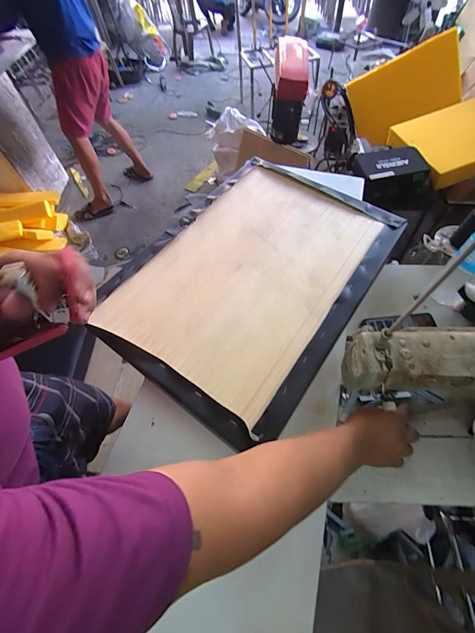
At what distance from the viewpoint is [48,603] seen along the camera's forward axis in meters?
0.16

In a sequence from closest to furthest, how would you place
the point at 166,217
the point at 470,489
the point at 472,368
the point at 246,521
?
the point at 246,521
the point at 472,368
the point at 470,489
the point at 166,217

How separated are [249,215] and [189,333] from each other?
1.091 ft

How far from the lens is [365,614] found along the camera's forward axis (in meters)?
0.72

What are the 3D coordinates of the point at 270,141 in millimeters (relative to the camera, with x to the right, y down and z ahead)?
(180, -981, 1549)

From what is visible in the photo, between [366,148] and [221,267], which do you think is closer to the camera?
[221,267]

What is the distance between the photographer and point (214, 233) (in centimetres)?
67.2

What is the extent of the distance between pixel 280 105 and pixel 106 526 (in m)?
1.59

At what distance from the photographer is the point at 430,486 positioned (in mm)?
527

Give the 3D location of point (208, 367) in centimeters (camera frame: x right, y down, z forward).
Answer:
(-5.0, 8.5, 51.8)

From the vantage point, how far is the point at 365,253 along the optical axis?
616 mm

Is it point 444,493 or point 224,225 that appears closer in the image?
point 444,493

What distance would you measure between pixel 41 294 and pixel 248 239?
0.45 m

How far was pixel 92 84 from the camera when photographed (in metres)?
1.72

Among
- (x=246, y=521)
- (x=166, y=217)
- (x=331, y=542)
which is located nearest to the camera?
(x=246, y=521)

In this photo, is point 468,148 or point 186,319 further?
point 468,148

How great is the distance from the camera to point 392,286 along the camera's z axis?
0.73 metres

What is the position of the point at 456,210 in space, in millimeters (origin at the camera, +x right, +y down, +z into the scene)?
(1155, -567, 1454)

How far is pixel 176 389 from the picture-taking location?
50.6 cm

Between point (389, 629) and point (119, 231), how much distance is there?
7.614 feet

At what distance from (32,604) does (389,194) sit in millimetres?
1628

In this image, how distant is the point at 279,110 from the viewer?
131.1 cm

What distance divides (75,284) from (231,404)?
0.971 feet
